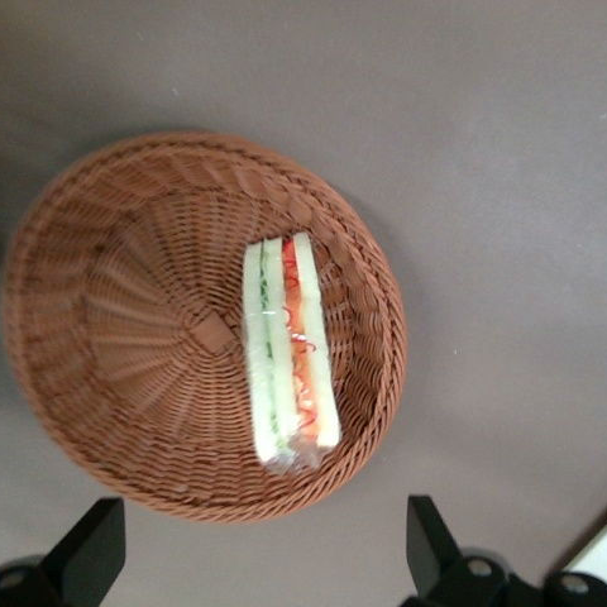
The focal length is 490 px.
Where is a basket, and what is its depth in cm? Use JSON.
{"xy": [118, 315], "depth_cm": 37.8}
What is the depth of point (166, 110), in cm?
35.0
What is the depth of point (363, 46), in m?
0.329
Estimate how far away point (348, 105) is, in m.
0.340
